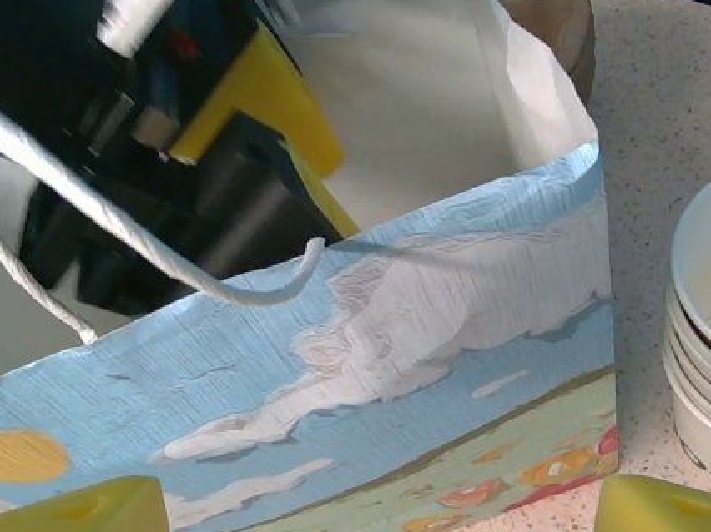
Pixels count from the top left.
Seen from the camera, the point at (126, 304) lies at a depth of 177 mm.
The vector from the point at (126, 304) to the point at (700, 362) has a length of 189 mm.
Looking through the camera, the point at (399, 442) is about 241 mm away.
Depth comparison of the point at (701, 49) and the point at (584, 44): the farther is the point at (701, 49).
